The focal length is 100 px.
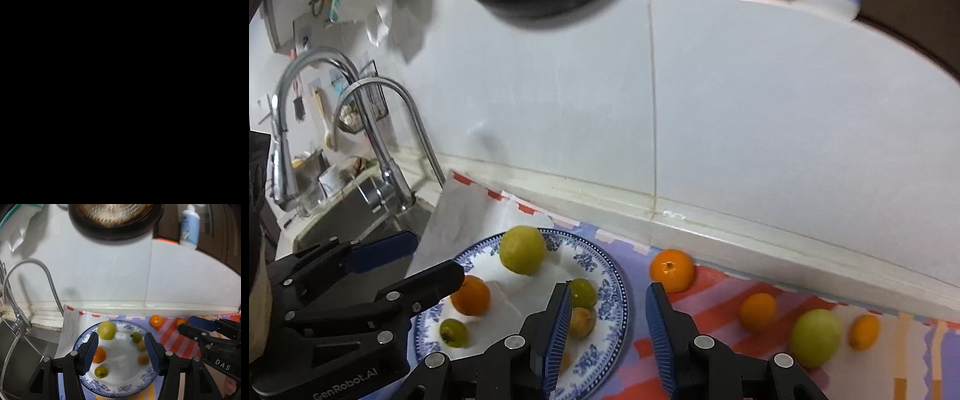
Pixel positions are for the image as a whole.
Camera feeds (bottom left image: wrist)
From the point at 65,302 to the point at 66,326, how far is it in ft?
0.433

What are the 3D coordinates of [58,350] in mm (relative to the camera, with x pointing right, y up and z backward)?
(-156, -116, -188)

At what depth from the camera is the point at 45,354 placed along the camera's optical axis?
216mm

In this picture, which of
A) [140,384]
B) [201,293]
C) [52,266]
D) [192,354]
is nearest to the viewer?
[140,384]

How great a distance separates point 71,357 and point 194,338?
0.464 ft

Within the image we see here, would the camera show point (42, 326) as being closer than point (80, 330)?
No

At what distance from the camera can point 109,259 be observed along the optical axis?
0.239 meters

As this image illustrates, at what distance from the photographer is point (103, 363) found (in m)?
0.197

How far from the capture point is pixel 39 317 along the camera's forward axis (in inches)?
13.01

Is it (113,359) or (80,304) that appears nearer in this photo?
(113,359)

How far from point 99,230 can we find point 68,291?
21.2cm

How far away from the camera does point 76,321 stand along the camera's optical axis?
0.264m

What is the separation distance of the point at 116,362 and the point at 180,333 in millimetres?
159

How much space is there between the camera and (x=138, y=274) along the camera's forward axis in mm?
259

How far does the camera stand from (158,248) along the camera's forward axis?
0.699 ft

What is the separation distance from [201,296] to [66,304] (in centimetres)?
50.2

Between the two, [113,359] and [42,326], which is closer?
[113,359]

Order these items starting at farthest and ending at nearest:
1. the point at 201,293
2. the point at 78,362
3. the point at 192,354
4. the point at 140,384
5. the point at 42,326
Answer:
the point at 42,326 → the point at 201,293 → the point at 192,354 → the point at 140,384 → the point at 78,362

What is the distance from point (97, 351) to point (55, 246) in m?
0.302

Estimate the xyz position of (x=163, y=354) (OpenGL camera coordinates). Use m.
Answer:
(0.037, -0.045, -0.071)

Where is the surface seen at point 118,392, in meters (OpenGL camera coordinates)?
(-0.005, -0.176, -0.135)

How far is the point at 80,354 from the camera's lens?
0.072m

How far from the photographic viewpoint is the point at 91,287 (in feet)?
0.940
